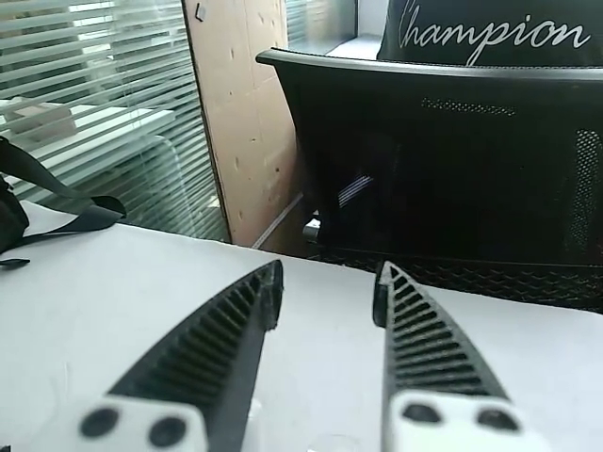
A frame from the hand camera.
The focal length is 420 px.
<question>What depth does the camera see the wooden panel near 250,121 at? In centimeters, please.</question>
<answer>119.6 cm</answer>
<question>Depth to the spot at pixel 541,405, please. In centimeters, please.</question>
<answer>31.7 cm</answer>
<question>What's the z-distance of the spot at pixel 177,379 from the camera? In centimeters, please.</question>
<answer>9.0 cm</answer>
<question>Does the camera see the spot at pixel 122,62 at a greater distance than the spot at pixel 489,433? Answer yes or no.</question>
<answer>Yes</answer>
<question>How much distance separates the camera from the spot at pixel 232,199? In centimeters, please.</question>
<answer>119.3 cm</answer>
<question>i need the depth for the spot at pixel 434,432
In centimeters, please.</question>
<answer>7.2 cm</answer>
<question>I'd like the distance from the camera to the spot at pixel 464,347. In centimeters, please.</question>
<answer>9.6 cm</answer>
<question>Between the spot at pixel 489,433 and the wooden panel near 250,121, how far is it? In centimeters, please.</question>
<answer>118.8 cm</answer>
